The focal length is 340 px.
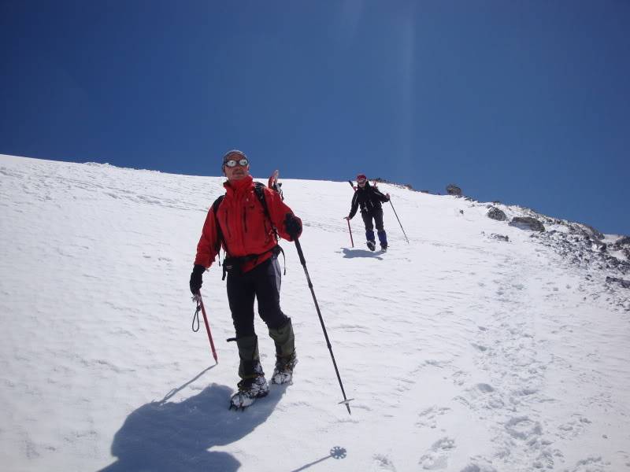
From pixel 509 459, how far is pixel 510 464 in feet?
0.23

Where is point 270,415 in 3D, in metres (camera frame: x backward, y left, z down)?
(-3.76, 0.49, 1.98)

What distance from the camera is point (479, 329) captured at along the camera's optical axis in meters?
6.03

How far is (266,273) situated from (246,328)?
27.8 inches

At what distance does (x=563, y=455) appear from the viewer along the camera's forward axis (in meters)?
3.12

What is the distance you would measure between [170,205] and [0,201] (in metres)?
5.48

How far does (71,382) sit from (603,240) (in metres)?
35.0

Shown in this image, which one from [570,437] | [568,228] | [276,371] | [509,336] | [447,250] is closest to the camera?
[570,437]

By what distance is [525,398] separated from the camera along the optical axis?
3.97 m

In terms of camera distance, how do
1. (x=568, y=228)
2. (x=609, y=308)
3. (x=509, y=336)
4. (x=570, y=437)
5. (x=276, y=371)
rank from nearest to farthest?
(x=570, y=437)
(x=276, y=371)
(x=509, y=336)
(x=609, y=308)
(x=568, y=228)

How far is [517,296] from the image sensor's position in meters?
7.80

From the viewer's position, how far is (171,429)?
139 inches

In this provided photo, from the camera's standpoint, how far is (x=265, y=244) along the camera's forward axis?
160 inches

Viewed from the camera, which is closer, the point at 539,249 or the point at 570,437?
the point at 570,437

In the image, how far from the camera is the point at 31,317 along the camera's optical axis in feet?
18.2

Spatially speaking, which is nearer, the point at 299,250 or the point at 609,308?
the point at 299,250

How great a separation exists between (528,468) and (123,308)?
20.6 ft

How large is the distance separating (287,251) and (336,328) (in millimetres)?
5828

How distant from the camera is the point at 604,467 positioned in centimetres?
298

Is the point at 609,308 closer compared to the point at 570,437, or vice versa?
the point at 570,437

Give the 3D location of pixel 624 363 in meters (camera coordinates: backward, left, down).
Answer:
(-4.86, -4.41, 1.81)

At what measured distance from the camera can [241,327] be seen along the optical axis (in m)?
4.07

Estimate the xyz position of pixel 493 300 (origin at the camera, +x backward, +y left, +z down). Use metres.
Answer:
(-7.61, -3.97, 1.43)
